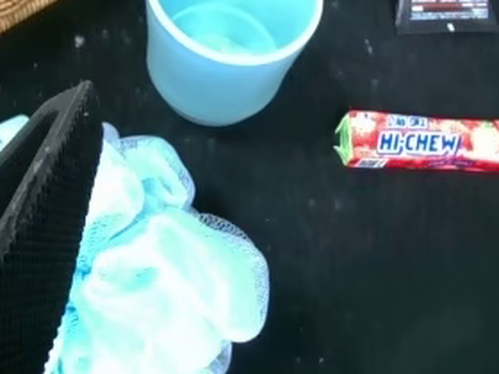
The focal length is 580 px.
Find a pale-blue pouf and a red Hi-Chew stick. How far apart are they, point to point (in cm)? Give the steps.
Pale-blue pouf: pixel (136, 296), depth ≈ 19.5 cm
Red Hi-Chew stick: pixel (439, 145), depth ≈ 32.8 cm
Offset across the image ≈ 14.9 cm
Depth offset = 32.8 - 19.5 = 13.3 cm
Straight-line distance = sqrt(offset across the image^2 + depth offset^2) = sqrt(14.9^2 + 13.3^2) = 20.0 cm
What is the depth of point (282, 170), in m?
0.32
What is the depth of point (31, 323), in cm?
8.6
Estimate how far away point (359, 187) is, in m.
0.33
